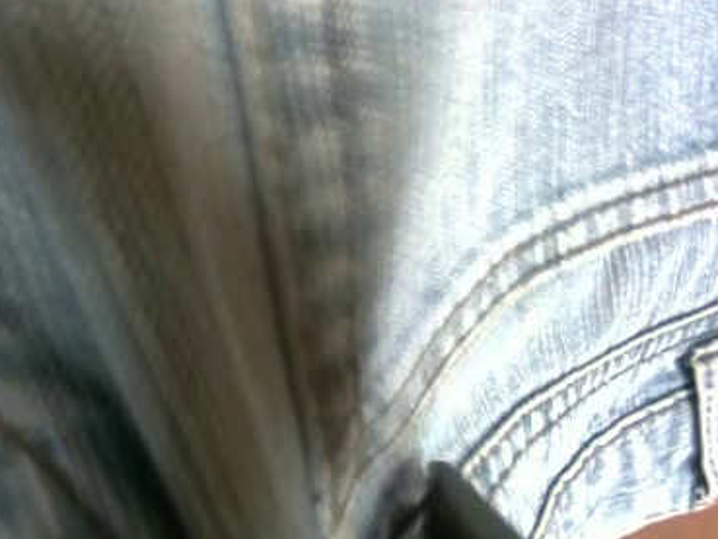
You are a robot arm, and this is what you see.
depth reading for point (446, 510) (centimetres): 8.0
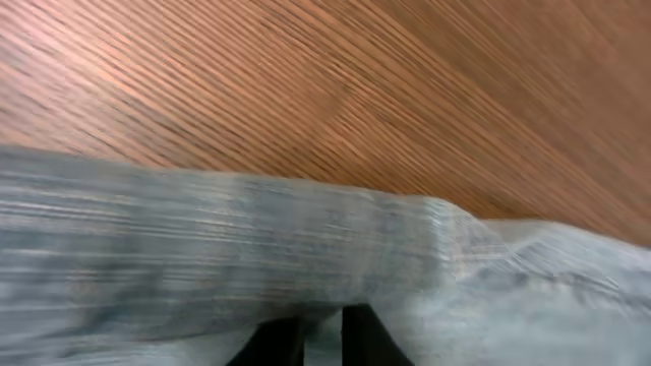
depth reading for point (285, 19) (centimetres): 10.9
